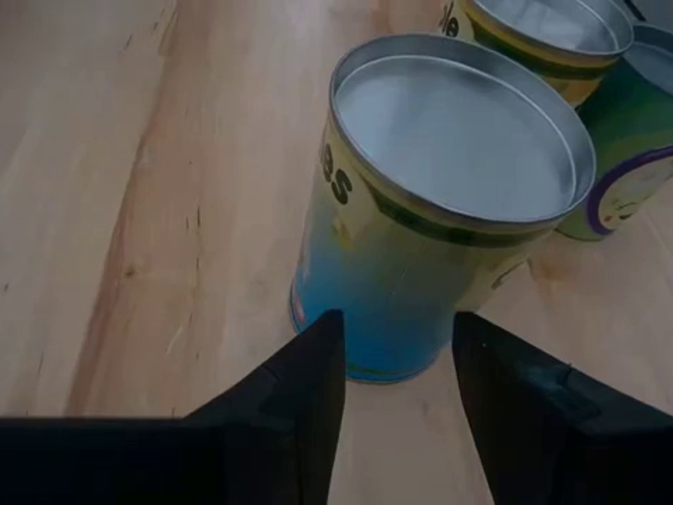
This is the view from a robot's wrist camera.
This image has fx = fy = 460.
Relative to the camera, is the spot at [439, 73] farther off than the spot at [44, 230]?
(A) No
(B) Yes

(A)

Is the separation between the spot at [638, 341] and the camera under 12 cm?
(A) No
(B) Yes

(A)

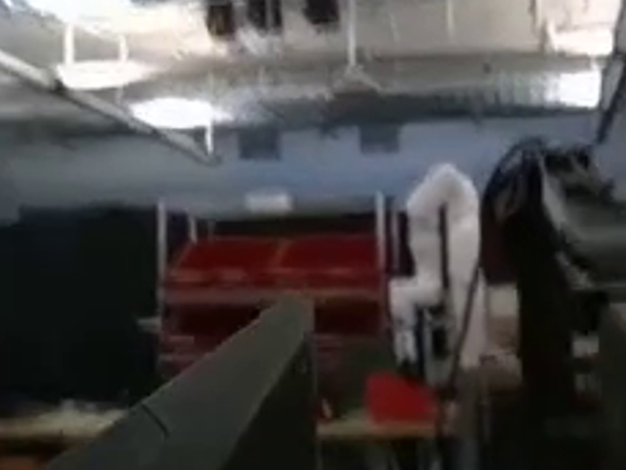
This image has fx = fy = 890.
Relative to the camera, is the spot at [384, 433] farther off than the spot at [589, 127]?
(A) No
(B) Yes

(A)

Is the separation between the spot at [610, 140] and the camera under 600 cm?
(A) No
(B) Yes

(B)

